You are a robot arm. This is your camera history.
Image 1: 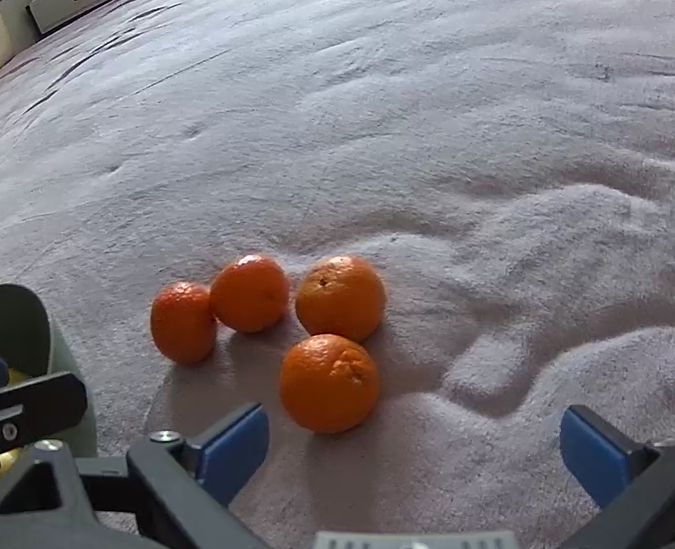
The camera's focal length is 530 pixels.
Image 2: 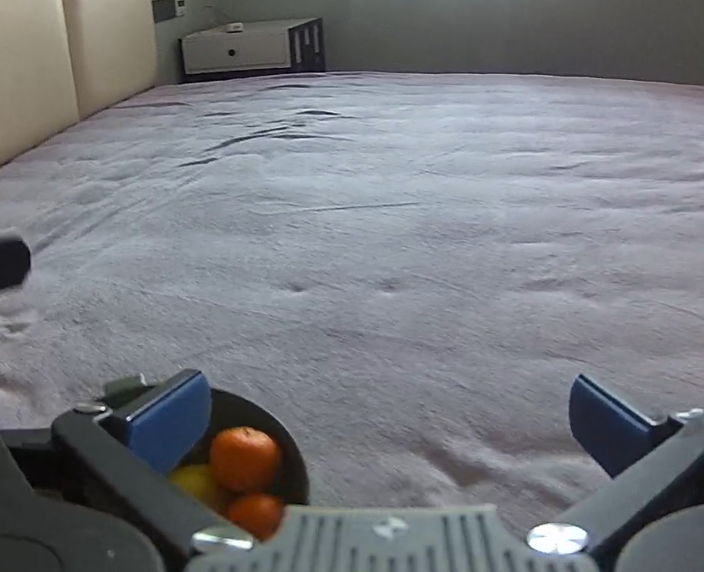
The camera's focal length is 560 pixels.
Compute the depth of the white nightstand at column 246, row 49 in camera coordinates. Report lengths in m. Approximately 2.007 m
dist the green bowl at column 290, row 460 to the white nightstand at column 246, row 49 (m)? Approximately 1.974 m
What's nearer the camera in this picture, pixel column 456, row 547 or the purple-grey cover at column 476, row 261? Pixel column 456, row 547
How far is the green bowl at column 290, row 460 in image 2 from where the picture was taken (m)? Approximately 0.341 m
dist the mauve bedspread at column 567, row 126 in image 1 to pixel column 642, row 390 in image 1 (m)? Approximately 0.214 m
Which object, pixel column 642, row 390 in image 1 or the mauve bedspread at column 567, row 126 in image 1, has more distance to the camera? The mauve bedspread at column 567, row 126 in image 1
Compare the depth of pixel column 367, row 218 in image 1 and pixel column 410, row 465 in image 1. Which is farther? Pixel column 367, row 218 in image 1
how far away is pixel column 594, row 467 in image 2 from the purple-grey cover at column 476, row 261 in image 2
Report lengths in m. Approximately 0.317 m
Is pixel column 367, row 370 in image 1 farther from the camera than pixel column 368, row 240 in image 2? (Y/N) N
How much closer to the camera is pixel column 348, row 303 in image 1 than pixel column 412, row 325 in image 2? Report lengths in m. 0.290 m
